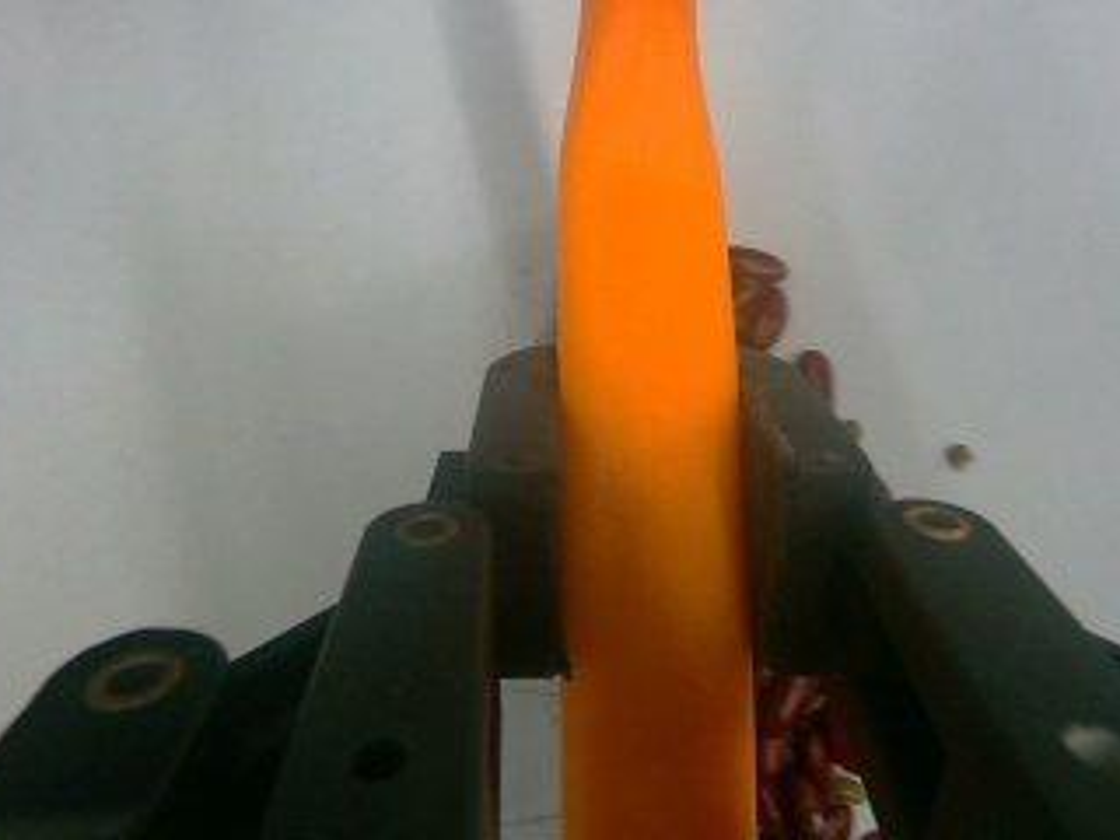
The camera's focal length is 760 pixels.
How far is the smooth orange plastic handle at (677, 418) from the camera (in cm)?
8.9
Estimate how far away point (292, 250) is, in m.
0.165
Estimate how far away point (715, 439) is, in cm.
8.7
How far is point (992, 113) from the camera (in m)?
0.170
